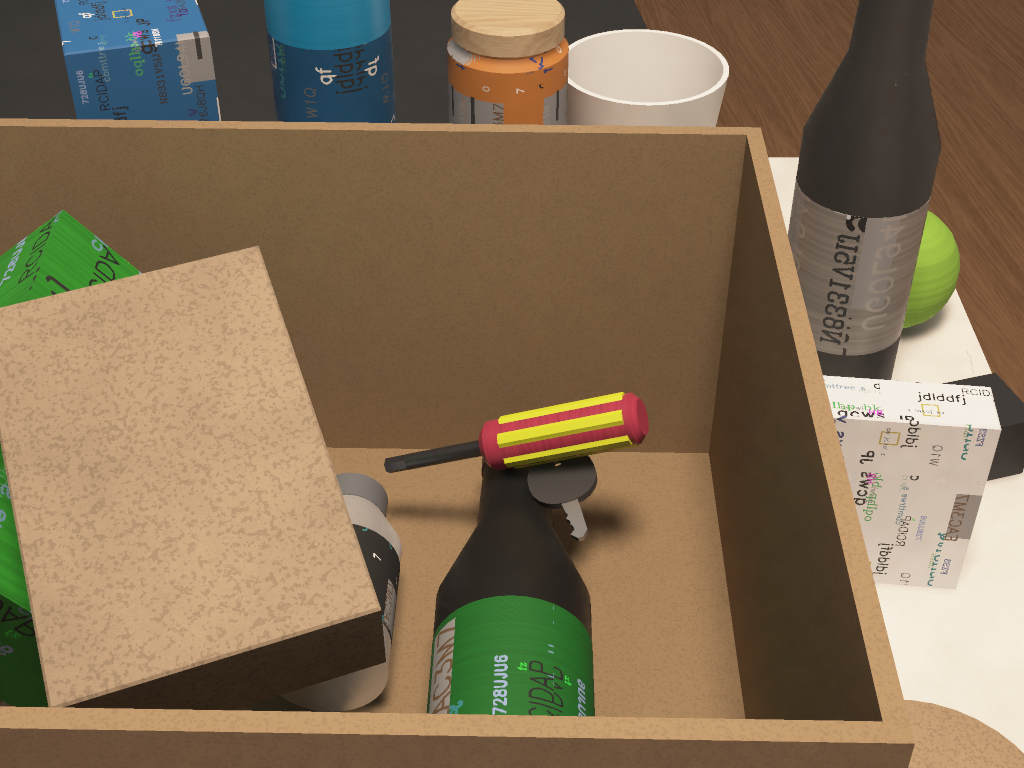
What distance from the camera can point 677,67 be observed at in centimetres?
79.1

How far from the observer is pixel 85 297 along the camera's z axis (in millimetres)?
448

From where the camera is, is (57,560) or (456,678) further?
(456,678)

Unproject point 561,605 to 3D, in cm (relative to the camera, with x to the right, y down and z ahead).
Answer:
(1.8, 8.1, 51.4)

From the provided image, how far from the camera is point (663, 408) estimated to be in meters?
0.647

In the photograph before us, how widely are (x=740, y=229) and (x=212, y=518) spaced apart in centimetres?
26.5

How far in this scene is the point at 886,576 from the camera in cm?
59.8

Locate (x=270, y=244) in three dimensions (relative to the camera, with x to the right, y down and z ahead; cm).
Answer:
(-10.2, -5.9, 59.5)

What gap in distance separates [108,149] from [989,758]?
0.415m

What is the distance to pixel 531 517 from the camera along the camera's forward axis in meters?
0.559

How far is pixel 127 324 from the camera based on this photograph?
442 millimetres

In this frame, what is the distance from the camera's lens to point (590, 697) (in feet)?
1.634

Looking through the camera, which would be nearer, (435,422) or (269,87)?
(435,422)

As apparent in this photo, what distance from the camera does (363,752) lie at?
1.098 ft

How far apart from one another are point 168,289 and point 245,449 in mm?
67

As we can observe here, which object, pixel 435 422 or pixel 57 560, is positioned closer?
pixel 57 560

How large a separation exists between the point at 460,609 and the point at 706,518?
15.7 centimetres
